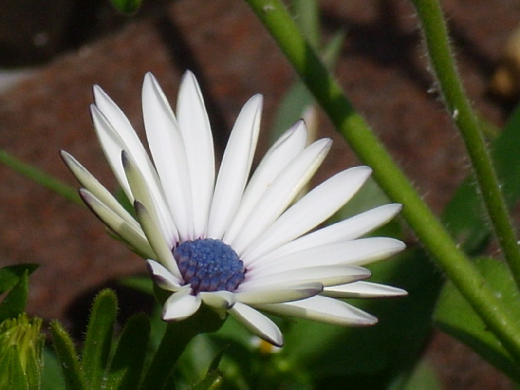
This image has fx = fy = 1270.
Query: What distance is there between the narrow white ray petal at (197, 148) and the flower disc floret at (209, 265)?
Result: 0.022 metres.
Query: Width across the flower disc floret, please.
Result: 0.012 metres.
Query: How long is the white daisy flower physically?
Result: 0.060 metres.
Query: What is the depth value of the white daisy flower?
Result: 0.218 metres.
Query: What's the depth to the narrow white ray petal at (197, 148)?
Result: 0.216 metres.
